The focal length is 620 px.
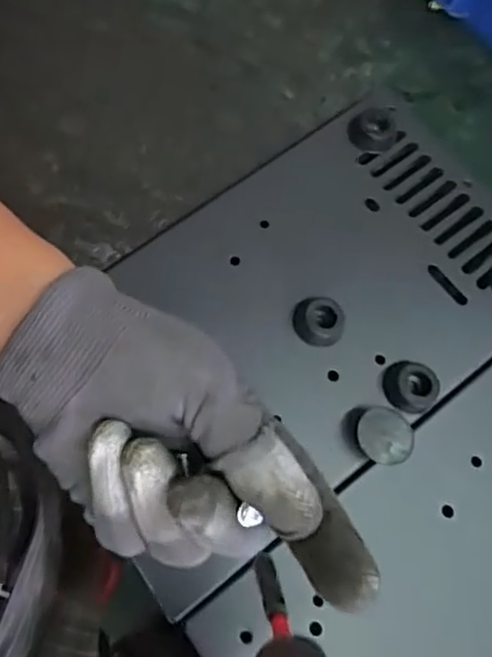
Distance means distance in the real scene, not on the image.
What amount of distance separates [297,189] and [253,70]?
94mm

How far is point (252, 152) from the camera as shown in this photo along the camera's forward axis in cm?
36.0

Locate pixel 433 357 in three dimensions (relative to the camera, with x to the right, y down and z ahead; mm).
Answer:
(91, 10, 341)

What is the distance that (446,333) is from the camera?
345mm

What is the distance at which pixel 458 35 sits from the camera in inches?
15.99

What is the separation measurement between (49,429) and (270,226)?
0.17 meters

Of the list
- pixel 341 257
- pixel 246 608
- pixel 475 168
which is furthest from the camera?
pixel 475 168

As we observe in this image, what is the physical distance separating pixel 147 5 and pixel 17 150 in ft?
0.45

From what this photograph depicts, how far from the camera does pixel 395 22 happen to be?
404mm

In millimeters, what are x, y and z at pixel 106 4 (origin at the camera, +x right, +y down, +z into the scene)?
(-93, -218, 375)

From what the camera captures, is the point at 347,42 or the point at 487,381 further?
the point at 347,42

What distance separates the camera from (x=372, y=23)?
0.40 m

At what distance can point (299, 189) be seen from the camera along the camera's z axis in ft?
1.15

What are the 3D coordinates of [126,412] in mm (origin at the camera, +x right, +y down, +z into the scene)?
(-43, 28, 222)

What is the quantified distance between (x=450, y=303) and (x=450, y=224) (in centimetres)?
4.5

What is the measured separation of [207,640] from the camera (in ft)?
0.96

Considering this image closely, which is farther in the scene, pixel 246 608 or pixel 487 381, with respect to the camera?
pixel 487 381

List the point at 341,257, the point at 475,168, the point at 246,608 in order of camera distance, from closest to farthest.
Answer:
the point at 246,608, the point at 341,257, the point at 475,168

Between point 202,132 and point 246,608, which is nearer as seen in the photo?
point 246,608

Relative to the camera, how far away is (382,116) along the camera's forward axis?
1.173 ft

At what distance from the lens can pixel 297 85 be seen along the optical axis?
38.1cm

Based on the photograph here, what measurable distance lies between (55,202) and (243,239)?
111 mm

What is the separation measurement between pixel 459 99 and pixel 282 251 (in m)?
0.16
